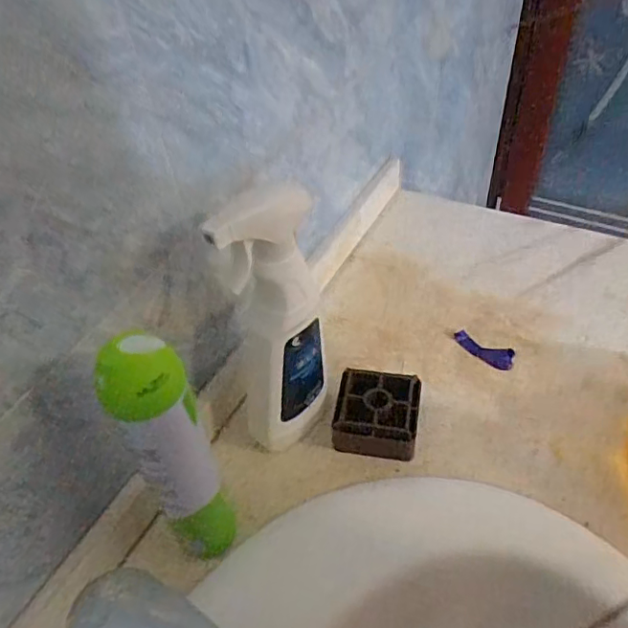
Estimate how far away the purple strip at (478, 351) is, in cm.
62.9
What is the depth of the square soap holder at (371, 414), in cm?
55.6
